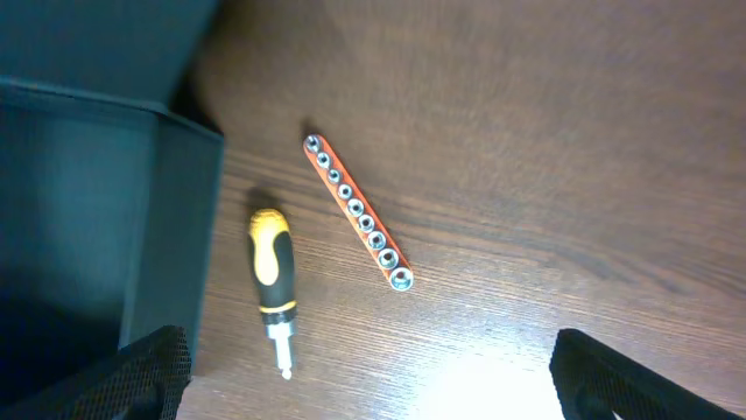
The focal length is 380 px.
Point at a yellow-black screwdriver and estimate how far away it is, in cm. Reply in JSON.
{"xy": [271, 245], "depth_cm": 24.2}
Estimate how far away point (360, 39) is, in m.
0.271
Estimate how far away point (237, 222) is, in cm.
27.4
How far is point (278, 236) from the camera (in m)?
0.245
